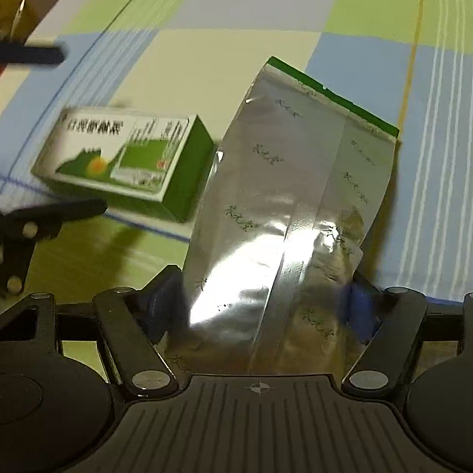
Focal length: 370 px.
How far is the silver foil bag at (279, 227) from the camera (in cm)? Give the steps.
Real size ≈ 5.6 cm
Endpoints: (200, 209), (359, 246)
Apparent size = √((359 − 200)² + (246 − 209)²) = 163 px
Distance = focal length × real size / apparent size = 370 × 5.6 / 163 = 12.7 cm
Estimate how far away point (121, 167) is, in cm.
20.0
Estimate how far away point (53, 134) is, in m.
0.228
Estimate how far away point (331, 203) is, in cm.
12.8
